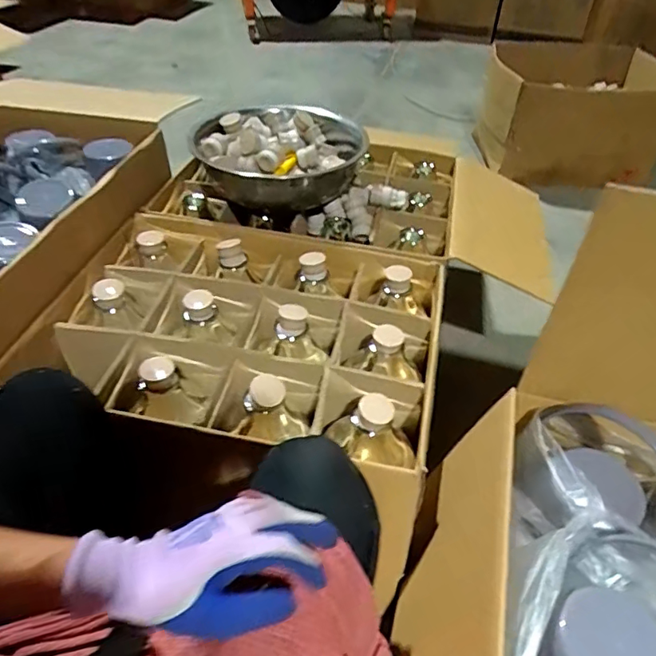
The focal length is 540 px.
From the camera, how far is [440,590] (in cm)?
54.7

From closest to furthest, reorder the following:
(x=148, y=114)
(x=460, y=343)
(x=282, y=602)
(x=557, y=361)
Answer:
(x=282, y=602)
(x=557, y=361)
(x=148, y=114)
(x=460, y=343)

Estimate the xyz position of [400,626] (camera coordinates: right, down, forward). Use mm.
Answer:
(79, 328, 592)

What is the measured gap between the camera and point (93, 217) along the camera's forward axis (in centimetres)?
85.7

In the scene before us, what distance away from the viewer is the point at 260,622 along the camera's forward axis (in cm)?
36.4

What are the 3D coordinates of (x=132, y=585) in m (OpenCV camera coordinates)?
(-0.128, 0.168, 0.350)

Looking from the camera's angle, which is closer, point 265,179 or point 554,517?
point 554,517

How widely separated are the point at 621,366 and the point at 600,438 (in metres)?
0.100

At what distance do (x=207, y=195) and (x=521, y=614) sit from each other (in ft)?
2.800

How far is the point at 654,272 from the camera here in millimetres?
481

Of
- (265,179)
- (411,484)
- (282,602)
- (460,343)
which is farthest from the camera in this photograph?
(460,343)

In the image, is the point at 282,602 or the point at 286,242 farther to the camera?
the point at 286,242

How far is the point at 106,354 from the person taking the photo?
75.9 centimetres

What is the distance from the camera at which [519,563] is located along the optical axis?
1.653 ft

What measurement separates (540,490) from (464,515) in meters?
0.083

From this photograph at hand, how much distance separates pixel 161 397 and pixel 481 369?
69.3 cm

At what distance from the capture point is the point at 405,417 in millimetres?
733

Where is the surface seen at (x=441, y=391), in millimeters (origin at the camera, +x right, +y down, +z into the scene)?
(239, 133, 1130)

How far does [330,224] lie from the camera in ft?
3.132

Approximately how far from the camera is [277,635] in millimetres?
387

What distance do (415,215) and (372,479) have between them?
59.5 centimetres

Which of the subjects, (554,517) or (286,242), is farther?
(286,242)

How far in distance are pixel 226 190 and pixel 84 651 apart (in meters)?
0.683
